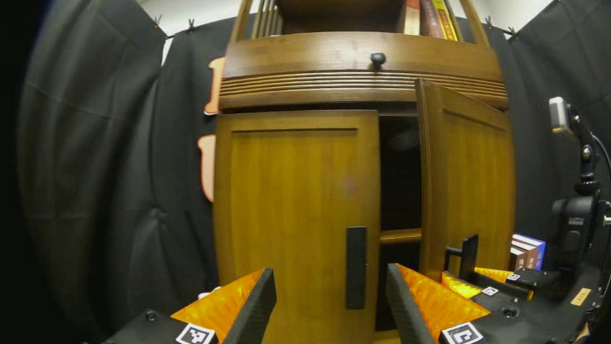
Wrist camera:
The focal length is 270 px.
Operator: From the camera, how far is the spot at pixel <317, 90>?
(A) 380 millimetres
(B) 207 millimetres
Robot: (A) 380 millimetres
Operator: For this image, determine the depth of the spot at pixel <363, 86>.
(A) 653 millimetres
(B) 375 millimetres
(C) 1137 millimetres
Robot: (B) 375 millimetres
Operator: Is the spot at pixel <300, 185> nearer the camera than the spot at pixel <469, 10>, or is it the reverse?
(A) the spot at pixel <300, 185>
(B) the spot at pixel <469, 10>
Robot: (A) the spot at pixel <300, 185>
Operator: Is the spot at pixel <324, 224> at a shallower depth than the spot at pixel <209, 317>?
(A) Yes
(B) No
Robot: (B) No
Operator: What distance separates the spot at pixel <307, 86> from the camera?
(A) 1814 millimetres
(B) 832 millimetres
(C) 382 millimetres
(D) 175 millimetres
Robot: (C) 382 millimetres
